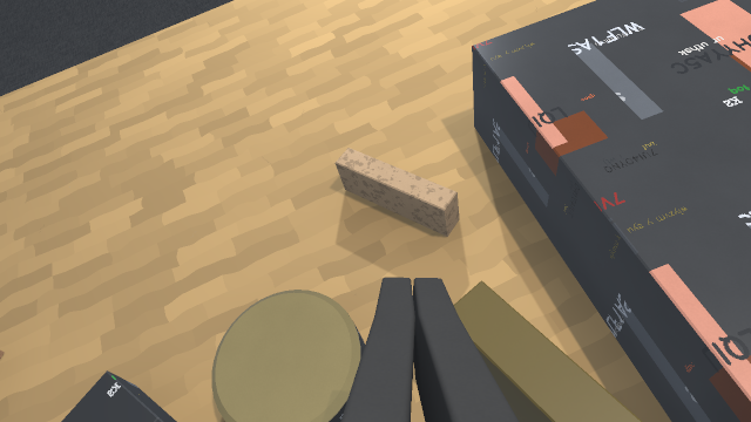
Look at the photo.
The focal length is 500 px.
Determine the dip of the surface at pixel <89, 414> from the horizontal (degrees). 0°.
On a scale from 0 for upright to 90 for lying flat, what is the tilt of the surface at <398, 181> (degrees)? 89°.
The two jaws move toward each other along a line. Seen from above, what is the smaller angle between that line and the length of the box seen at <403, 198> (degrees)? 34°.
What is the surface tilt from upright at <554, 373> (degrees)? 90°.
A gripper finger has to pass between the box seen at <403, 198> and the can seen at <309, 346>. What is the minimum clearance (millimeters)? 84 millimetres.
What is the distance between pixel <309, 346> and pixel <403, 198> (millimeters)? 115 millimetres.
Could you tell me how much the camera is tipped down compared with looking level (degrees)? 53°.
